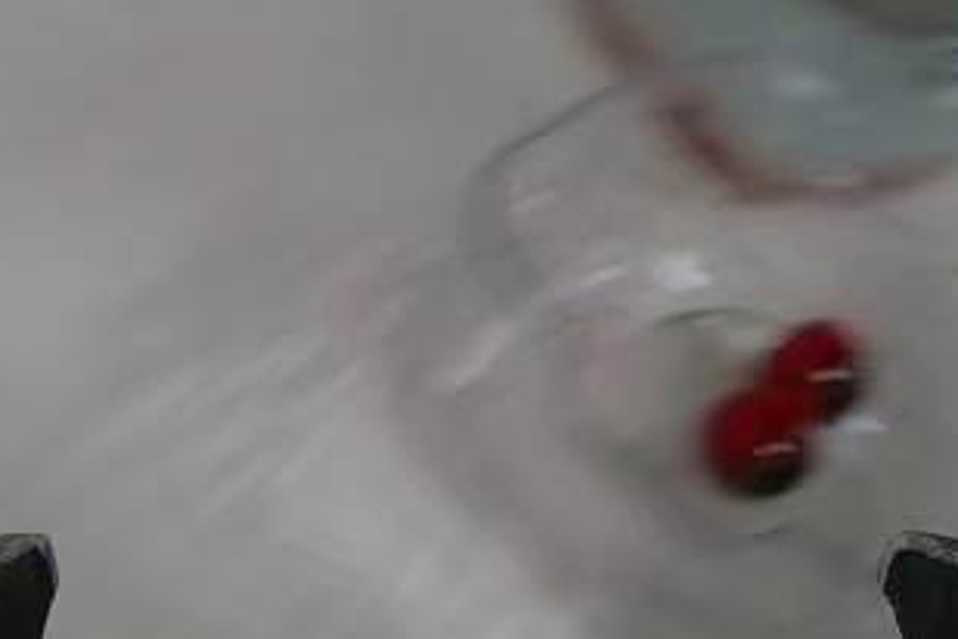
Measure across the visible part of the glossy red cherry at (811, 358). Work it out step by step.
Actual size ≈ 2.7 cm
Opposite edges: (781, 342), (863, 387)
Size in the image = sqrt((863 - 781)^2 + (387 - 342)^2) = 94 px
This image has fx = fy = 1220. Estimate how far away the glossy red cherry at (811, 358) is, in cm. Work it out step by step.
Depth = focal length * actual size / size in the image = 1220 * 2.7 / 94 = 35.0 cm
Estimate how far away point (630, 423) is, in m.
0.348
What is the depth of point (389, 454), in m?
0.316
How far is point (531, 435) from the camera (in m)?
0.334
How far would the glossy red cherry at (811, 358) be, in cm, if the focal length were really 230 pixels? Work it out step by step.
Depth = focal length * actual size / size in the image = 230 * 2.7 / 94 = 6.6 cm
